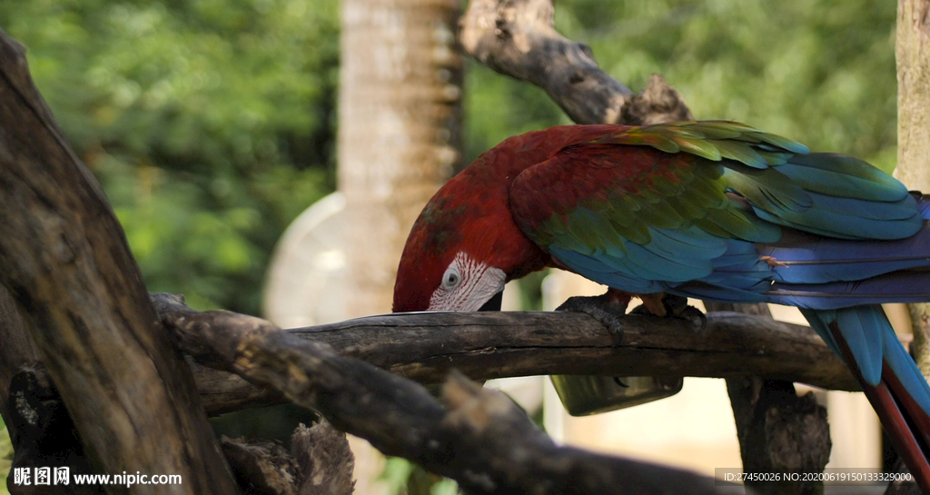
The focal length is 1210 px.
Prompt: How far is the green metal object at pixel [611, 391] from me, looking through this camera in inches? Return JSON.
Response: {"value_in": 42.5}

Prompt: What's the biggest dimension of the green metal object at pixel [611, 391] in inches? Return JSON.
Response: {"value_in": 4.3}

